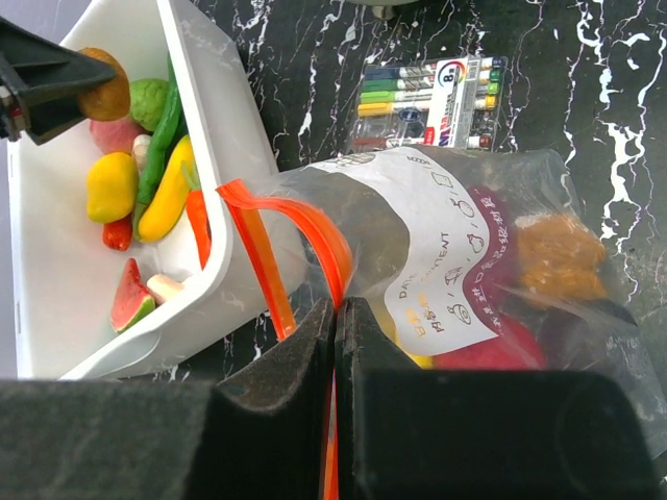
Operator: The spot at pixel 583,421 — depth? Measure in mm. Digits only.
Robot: 31
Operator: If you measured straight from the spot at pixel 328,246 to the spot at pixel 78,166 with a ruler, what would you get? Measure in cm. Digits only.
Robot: 62.1
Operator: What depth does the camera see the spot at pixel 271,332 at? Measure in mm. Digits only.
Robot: 487
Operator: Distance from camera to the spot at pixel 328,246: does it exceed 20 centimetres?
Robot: No
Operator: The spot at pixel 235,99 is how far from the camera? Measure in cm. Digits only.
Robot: 49.9
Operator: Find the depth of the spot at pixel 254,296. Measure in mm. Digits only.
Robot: 419
